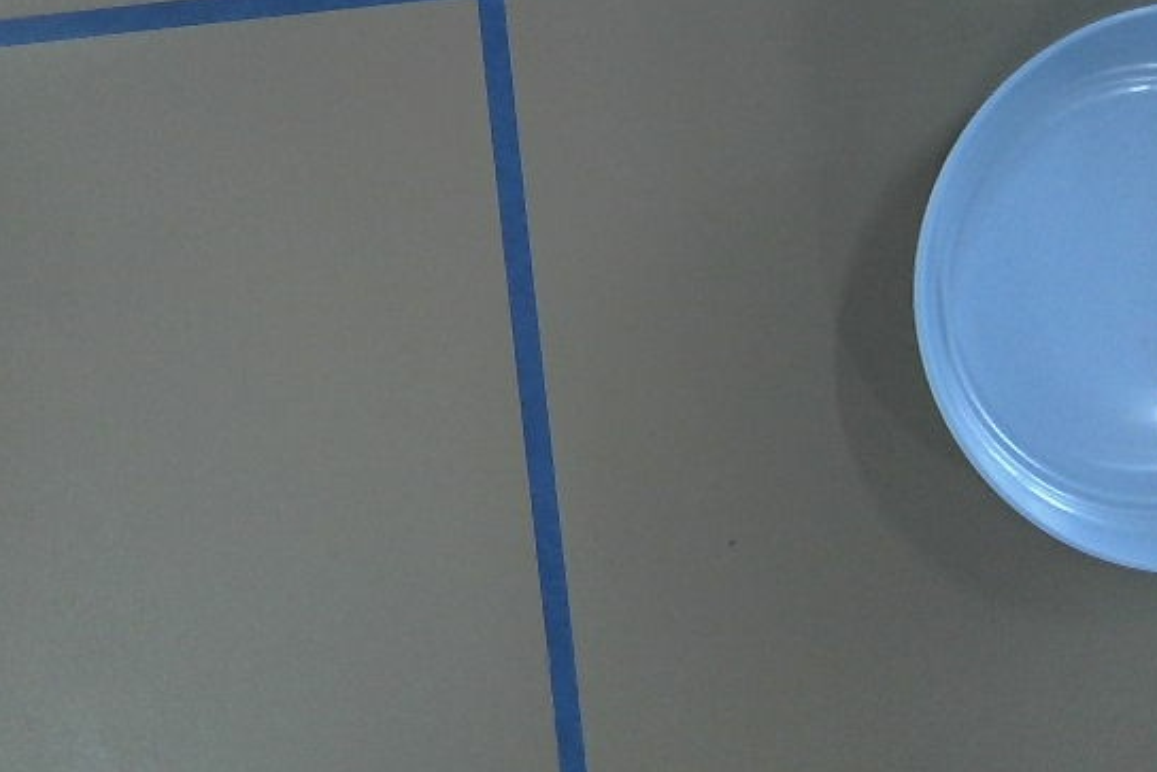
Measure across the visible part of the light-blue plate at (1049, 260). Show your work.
True size ≈ 17.3 cm
Opposite edges: (1049, 47), (1049, 532)
Size in pixels = 532 - 47 = 485 px
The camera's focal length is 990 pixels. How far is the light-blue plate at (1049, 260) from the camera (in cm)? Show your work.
Depth = focal length · true size / size in pixels = 990 · 17.3 / 485 = 35.3 cm
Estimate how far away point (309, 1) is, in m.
0.365
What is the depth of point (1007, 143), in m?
0.361
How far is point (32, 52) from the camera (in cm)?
36.6
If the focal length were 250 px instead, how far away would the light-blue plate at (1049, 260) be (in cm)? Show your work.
Depth = focal length · true size / size in pixels = 250 · 17.3 / 485 = 8.9 cm
